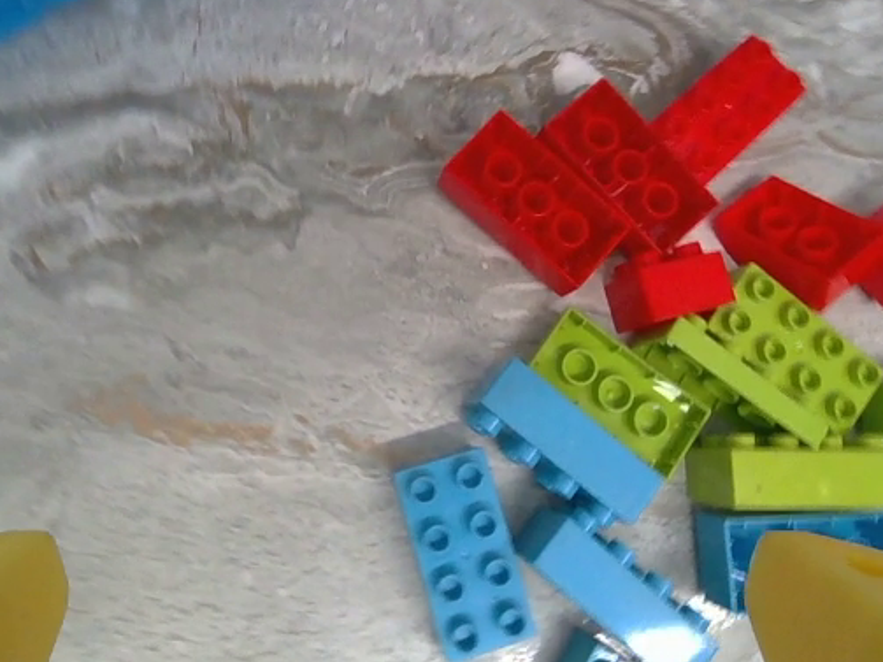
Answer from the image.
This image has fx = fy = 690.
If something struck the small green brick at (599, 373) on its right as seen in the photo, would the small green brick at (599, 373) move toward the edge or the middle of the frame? The middle.
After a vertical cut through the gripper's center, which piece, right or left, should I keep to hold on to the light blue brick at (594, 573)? Right.
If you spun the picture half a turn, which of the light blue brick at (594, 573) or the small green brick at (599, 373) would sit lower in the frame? The small green brick.
